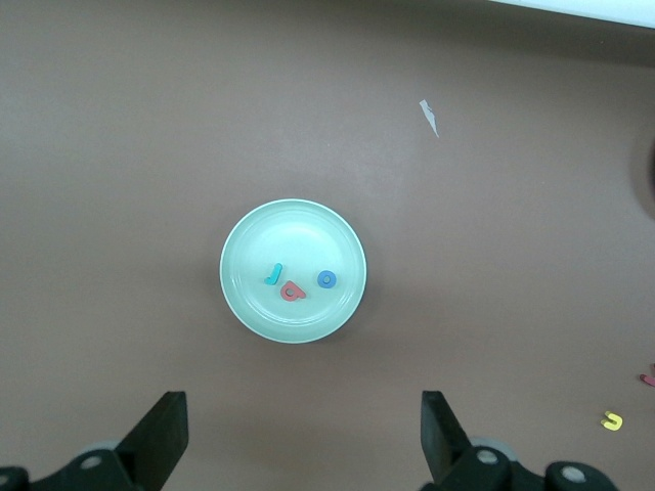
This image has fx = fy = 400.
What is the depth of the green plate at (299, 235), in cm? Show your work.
Physical span ≈ 19.9 cm
Edges: (241, 219), (344, 322)
Span in the image = √((344 - 241)² + (322 - 219)²) = 146 px
Distance from the camera = focal length × physical span / span in the image = 400 × 19.9 / 146 = 54.5 cm
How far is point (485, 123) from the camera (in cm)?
54.7
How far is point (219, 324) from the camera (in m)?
0.57
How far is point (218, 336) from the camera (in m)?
0.57
